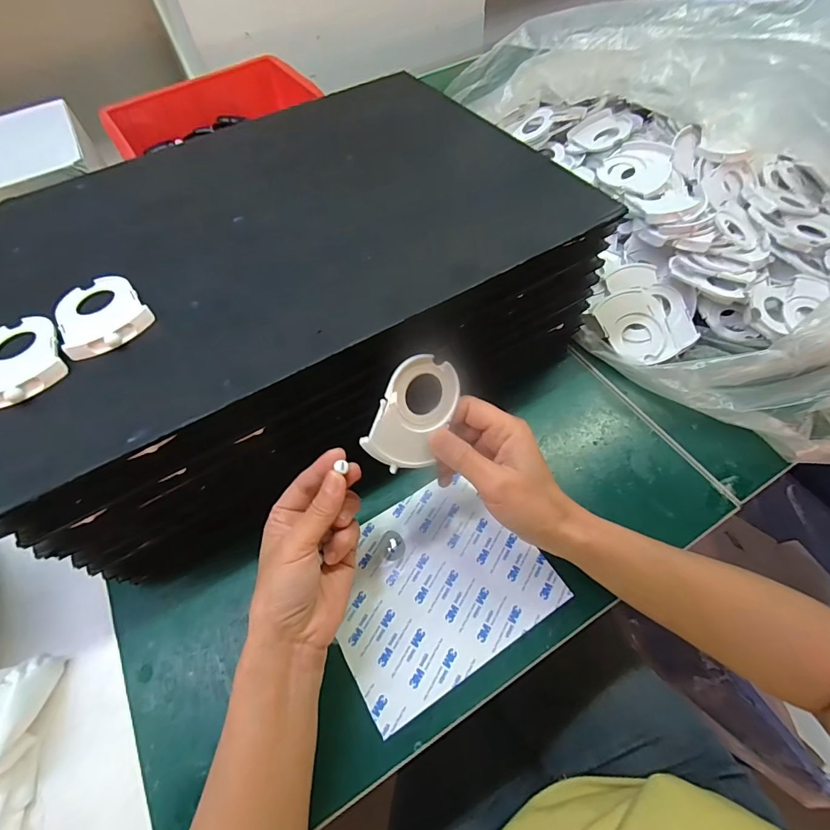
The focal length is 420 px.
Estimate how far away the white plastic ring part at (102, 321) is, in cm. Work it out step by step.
Opposite edges: (61, 349), (150, 308)
Real size ≈ 7.1 cm
Apparent size = √((150 − 61)² + (349 − 308)²) = 98 px
Depth = focal length × real size ÷ apparent size = 420 × 7.1 ÷ 98 = 30.4 cm
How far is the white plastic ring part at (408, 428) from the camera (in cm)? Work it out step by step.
Opposite edges: (445, 361), (390, 472)
Real size ≈ 8.6 cm
Apparent size = √((445 − 390)² + (472 − 361)²) = 124 px
Depth = focal length × real size ÷ apparent size = 420 × 8.6 ÷ 124 = 29.1 cm
